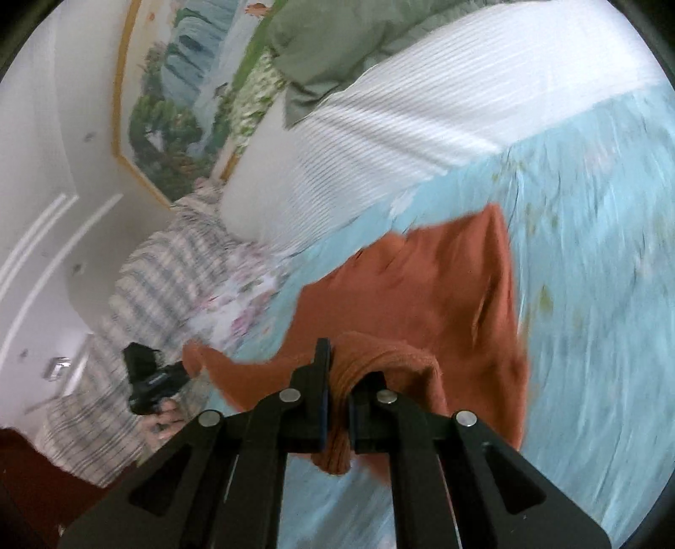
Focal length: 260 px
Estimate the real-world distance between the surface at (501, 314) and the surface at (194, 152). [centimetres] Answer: My estimate is 134.0 centimeters.
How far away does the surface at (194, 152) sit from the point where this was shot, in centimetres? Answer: Close to 102.2 centimeters.
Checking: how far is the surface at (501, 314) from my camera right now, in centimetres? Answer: That's 20.8 centimeters.
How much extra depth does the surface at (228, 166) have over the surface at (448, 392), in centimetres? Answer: My estimate is 77.2 centimeters.
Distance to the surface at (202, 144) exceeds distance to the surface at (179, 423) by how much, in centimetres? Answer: by 62.9 centimeters
